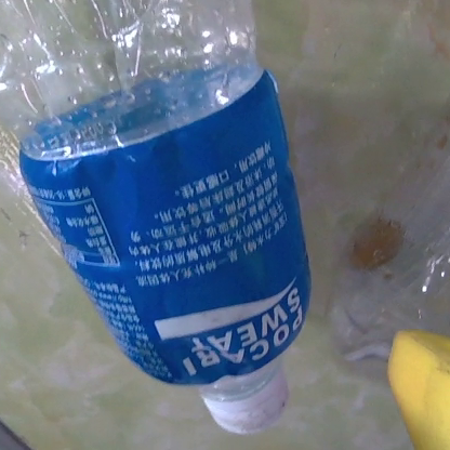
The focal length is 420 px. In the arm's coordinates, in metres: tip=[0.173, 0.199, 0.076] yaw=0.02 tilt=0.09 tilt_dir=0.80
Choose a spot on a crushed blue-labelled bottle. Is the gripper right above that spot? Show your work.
Crushed blue-labelled bottle: at (176, 245)
Going straight down, the gripper lands at: (185, 335)
Gap right in the image ~ 0.000 m
Gap up in the image ~ 0.025 m
Image right, in the arm's axes = (cos(yaw), sin(yaw)) = (cos(0.02), sin(0.02)) = (1.000, 0.020)
Image up, in the arm's axes = (-sin(yaw), cos(yaw)) = (-0.020, 1.000)
Move = gap right * image right + gap up * image up = 0.000 * (1.000, 0.020) + 0.025 * (-0.020, 1.000) = (-0.001, 0.025) m
Target = tip + move = (0.173, 0.199) + (-0.001, 0.025) = (0.172, 0.224) m
Length of the move = sqrt((-0.001)**2 + 0.025**2) = 0.025 m
Lined up (within 0.02 m)? 0.025 >= 0.02, so no
